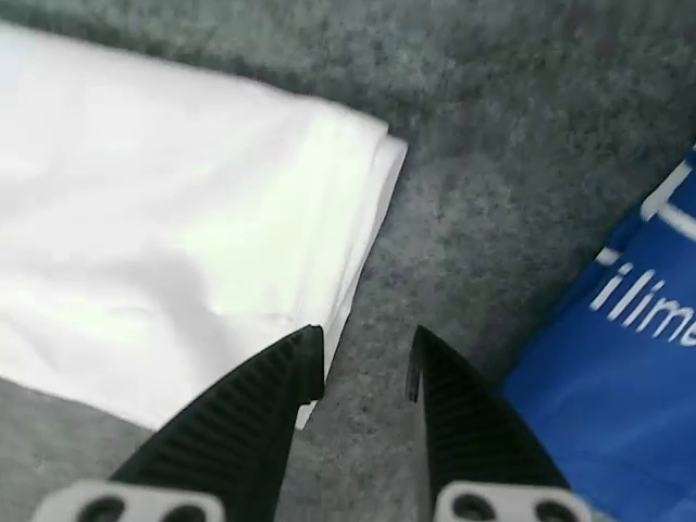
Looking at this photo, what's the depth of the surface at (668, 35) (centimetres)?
about 15 cm

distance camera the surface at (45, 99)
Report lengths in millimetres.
about 163 mm

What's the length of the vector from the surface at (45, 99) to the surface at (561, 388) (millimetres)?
about 202 mm

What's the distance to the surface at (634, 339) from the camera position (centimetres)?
about 16 cm

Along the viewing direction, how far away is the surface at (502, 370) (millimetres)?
about 206 mm

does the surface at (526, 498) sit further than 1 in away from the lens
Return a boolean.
true

